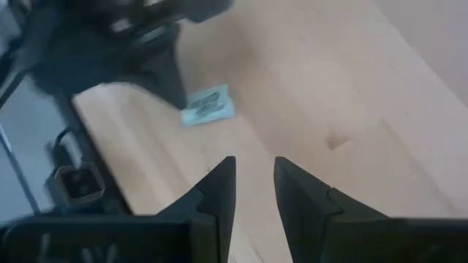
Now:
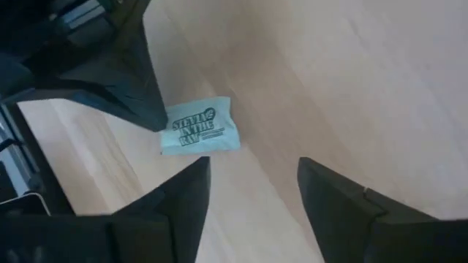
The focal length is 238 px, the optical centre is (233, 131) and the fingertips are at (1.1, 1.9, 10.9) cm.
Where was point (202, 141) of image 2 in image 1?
[210, 114]
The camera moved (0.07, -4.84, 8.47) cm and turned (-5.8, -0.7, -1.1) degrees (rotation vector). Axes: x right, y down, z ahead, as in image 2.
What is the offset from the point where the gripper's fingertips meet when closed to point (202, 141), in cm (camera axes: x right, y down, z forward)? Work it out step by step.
In image 1: (210, 114)
Lens distortion: small
With the camera's turn undone = (210, 114) rotated by (5.8, 0.7, 1.1) degrees = (213, 89)
Disparity in y = 89 - 141 = -52 px
Pixels from centre = 89 - 131 = -42 px
Depth = (focal length · move down - pixels from centre · move ahead) / disparity = (238 · (-4.84) - (-42) · 8.47) / (-52) = (-1151.92 - (-355.74)) / (-52) = -796.18 / (-52) = 15.3 cm
Right of the camera = (x - centre x) · depth / focal length = (202 - 233) · 15.3 / 238 = -2.0 cm
Down from the camera = (y - centre y) · depth / focal length = (141 - 131) · 15.3 / 238 = 0.6 cm
Offset = (right, down, depth) - fingertips = (-2.0, 0.6, 15.3) - (1.1, 1.9, 10.9) = (-3.1, -1.3, 4.4) cm
Would the fingertips close on that exact spot? no
